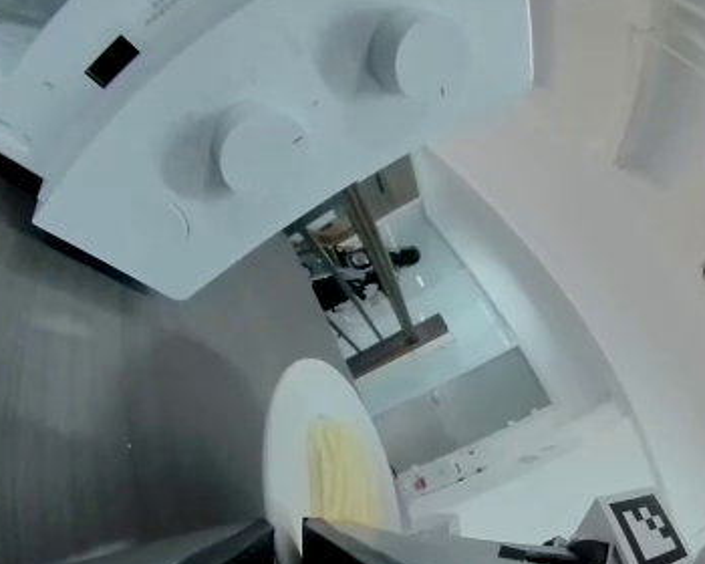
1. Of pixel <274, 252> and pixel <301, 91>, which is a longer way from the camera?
pixel <274, 252>
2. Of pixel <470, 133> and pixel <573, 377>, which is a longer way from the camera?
pixel <470, 133>
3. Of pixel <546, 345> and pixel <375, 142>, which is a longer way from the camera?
pixel <546, 345>
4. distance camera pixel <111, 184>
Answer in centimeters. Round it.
~11 centimeters
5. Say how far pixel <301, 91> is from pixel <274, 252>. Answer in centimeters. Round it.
~53 centimeters
